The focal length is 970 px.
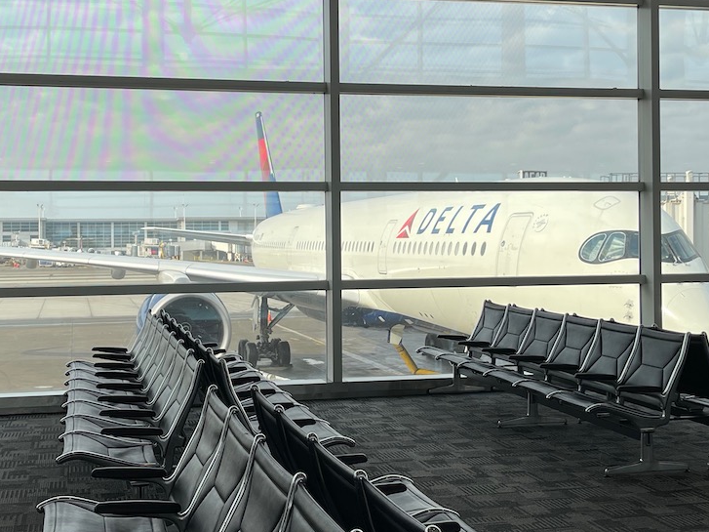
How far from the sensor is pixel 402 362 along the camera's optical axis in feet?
27.7

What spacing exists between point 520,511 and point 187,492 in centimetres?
214

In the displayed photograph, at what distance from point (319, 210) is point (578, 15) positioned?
9.71ft

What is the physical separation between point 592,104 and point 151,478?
20.6 feet

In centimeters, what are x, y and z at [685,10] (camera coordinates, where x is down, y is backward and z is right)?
(-234, -877, 302)

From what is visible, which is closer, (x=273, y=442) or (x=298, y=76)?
(x=273, y=442)

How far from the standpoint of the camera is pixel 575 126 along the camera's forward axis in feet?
28.4

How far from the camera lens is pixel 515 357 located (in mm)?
6667

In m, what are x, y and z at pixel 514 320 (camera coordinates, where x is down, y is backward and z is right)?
(0.41, -7.39, 1.22)

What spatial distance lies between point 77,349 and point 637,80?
5.43 meters

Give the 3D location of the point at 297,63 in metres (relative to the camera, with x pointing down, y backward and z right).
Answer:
(-1.70, -8.06, -0.48)

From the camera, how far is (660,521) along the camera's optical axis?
459cm

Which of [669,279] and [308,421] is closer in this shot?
[308,421]

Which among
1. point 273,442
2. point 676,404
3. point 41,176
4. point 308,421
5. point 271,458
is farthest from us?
point 41,176

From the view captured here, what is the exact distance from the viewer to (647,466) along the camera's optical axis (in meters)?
5.46

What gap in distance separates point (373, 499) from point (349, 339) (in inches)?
235

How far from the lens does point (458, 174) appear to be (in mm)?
8397

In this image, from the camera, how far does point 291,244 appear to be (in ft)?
26.5

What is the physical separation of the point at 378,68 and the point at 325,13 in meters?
0.65

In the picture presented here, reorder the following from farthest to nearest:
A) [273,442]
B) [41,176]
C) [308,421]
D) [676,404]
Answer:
1. [41,176]
2. [676,404]
3. [308,421]
4. [273,442]

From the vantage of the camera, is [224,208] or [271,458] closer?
[271,458]

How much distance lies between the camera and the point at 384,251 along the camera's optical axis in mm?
8234

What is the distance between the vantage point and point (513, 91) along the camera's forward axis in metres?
8.46
